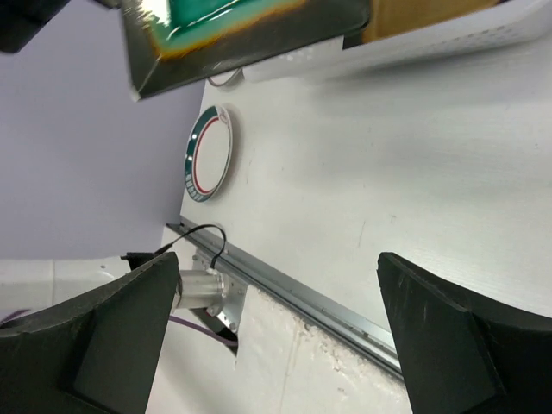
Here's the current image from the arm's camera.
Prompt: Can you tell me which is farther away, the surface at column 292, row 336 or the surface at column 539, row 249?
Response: the surface at column 292, row 336

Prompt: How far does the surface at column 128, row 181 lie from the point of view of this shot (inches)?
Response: roughly 30.0 inches

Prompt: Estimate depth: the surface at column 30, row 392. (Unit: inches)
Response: roughly 2.5 inches

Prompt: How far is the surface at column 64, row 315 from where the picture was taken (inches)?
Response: roughly 3.2 inches

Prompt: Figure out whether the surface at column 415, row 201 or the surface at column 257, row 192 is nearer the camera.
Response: the surface at column 415, row 201

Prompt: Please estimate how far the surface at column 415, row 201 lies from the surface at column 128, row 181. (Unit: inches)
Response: roughly 25.2 inches

